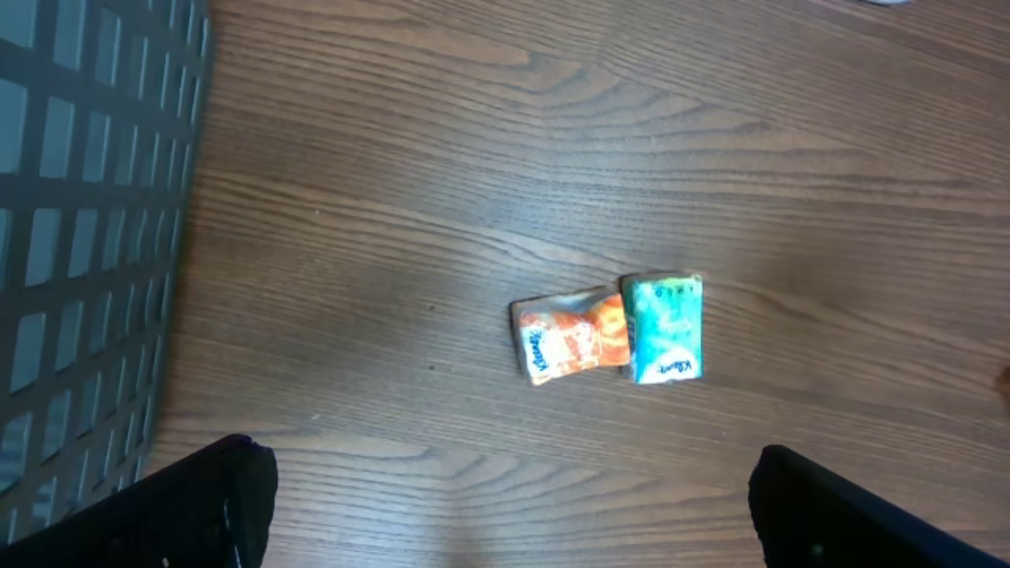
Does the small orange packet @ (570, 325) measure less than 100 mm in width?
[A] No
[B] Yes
[B]

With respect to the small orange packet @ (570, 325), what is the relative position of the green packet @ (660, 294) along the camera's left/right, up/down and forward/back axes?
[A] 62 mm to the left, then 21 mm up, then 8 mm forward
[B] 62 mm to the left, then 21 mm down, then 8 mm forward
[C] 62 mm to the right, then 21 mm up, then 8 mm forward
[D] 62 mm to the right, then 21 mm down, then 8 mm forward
[C]

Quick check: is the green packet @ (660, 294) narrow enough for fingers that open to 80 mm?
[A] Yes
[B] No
[A]

